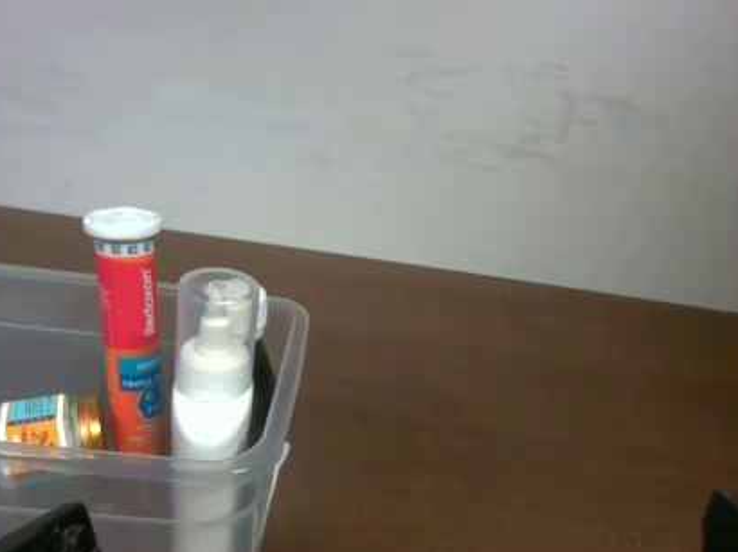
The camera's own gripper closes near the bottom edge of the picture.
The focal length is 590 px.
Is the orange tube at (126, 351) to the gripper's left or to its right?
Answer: Confirmed: left.
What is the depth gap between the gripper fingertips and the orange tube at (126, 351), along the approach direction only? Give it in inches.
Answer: I'd say 7.3in.
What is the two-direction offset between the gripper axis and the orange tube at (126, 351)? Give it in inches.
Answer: Move 4.9in to the left and 2.5in down.
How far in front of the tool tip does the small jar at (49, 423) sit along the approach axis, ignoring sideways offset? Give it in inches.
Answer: The small jar at (49, 423) is 6.5in ahead.
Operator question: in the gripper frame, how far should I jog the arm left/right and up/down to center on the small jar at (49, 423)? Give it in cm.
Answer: Move 16.2cm to the left and 9.3cm down.
